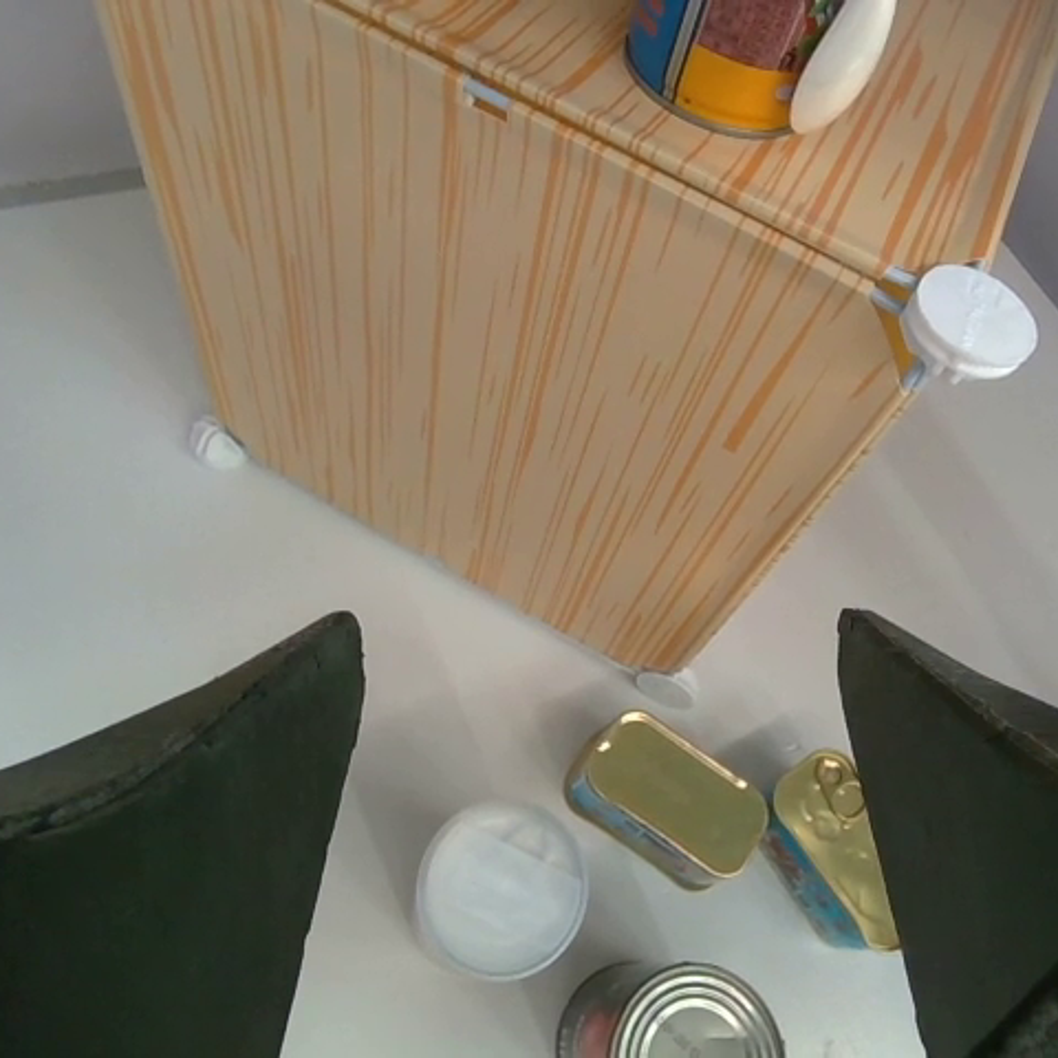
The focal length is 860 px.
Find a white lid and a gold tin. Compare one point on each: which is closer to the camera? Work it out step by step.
White lid: at (503, 887), depth ≈ 32.9 cm
Gold tin: at (640, 781), depth ≈ 43.3 cm
Comparison: 32.9 < 43.3
Closer: white lid
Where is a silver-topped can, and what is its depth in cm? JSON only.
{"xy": [640, 1008], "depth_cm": 33.3}
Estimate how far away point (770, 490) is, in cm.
32.6
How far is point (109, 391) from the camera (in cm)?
51.5
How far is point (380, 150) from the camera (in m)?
0.284
